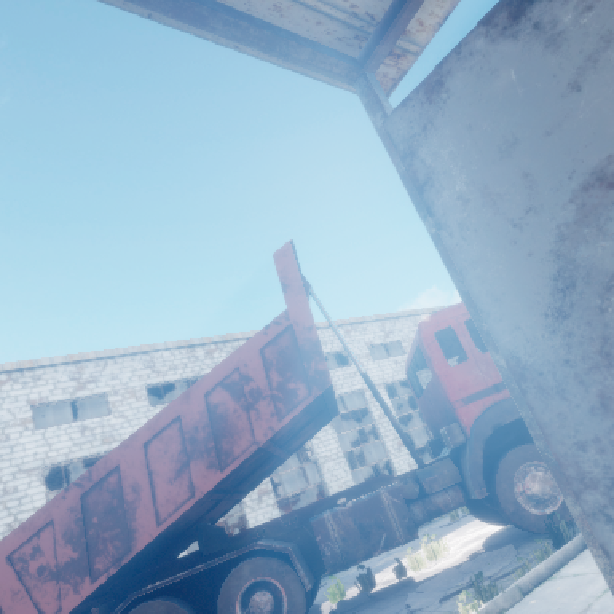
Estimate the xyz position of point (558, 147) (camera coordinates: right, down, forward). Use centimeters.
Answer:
(46, -29, 90)

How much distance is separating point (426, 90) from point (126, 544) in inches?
318

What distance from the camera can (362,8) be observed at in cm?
184

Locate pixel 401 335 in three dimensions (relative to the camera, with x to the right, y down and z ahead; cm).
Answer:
(629, 189, 3324)

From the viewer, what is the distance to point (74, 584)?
24.3 ft

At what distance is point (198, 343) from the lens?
25.8 meters

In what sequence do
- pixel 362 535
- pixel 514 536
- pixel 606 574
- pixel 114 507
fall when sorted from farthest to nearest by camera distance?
pixel 514 536
pixel 114 507
pixel 362 535
pixel 606 574

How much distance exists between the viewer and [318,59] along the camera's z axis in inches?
74.5

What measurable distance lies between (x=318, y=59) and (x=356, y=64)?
0.17m

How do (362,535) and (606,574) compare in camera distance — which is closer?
(606,574)

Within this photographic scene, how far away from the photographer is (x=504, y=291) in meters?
0.98

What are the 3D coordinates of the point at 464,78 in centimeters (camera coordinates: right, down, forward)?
(33, -47, 104)

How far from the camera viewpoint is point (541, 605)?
4.70 metres

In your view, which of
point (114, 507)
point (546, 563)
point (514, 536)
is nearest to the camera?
point (546, 563)

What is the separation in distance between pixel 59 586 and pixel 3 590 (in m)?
0.79

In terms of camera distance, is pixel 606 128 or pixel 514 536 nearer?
pixel 606 128

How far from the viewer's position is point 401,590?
7.89 meters

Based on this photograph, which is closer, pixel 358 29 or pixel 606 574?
pixel 606 574

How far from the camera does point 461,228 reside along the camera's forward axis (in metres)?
1.05

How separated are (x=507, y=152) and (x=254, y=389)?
24.4ft

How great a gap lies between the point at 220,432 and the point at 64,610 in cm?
311

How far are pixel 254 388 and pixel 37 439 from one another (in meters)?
16.4

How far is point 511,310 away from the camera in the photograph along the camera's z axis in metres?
0.97
